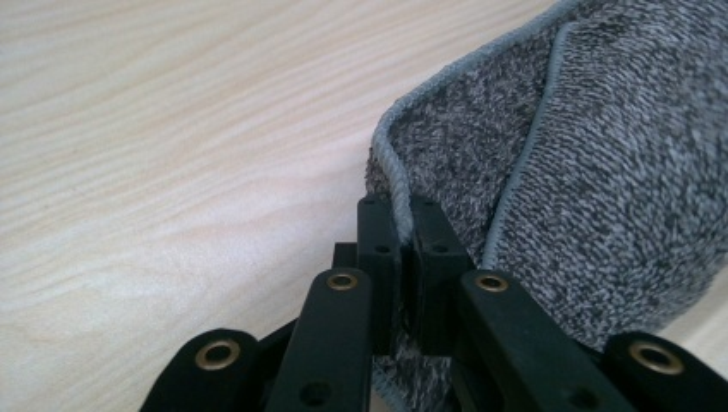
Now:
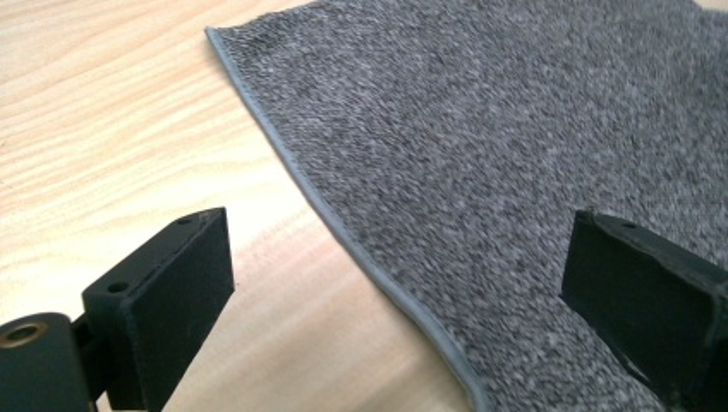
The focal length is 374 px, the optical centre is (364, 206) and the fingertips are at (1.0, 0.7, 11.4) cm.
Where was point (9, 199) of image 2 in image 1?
[81, 207]
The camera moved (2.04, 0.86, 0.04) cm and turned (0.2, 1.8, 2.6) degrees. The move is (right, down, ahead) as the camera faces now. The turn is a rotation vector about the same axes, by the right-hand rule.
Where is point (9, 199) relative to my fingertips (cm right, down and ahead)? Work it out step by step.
In image 1: (81, 207)
Lens distortion: small
Corrected for the turn = (81, 207) rotated by (-0.2, -1.8, -2.6) degrees = (62, 222)
Parallax in x = 62 − 9 = 53 px
Pixels from centre = 62 − 364 = -302 px
Depth = (focal length × move right − pixels from centre × move ahead) / parallax = (374 × 2.04 − (-302) × 0.04) / 53 = (762.96 − (-12.08)) / 53 = 775.04 / 53 = 14.6 cm
Right of the camera = (x − centre x) × depth / focal length = (9 − 364) × 14.6 / 374 = -13.9 cm
Down from the camera = (y − centre y) × depth / focal length = (199 − 206) × 14.6 / 374 = -0.3 cm
From the fingertips = (right, down, depth) − fingertips = (-13.9, -0.3, 14.6) − (1.0, 0.7, 11.4) = (-14.9, -1.0, 3.2) cm
Would closing now pinch that exact spot? no
